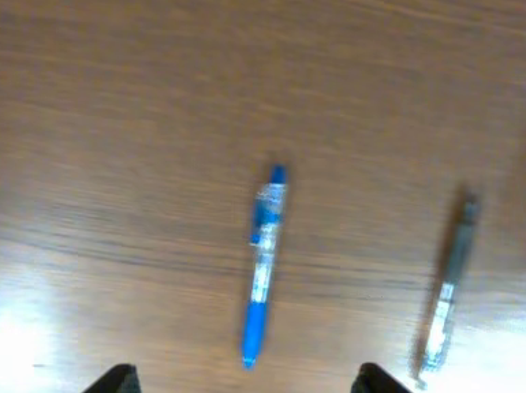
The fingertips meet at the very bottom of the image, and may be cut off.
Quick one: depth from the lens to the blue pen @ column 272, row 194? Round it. 26 centimeters
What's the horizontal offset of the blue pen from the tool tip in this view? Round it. right 1 centimeter
